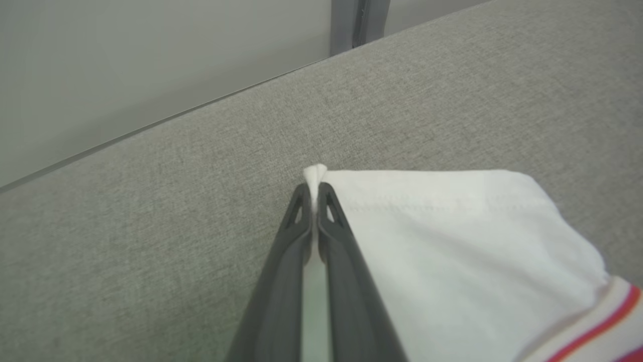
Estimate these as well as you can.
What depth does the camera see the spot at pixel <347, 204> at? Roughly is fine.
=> 11 cm
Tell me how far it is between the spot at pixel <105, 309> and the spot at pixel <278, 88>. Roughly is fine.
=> 13 cm
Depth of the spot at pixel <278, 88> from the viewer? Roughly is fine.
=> 14 cm
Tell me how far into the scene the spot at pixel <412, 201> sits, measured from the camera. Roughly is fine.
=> 11 cm
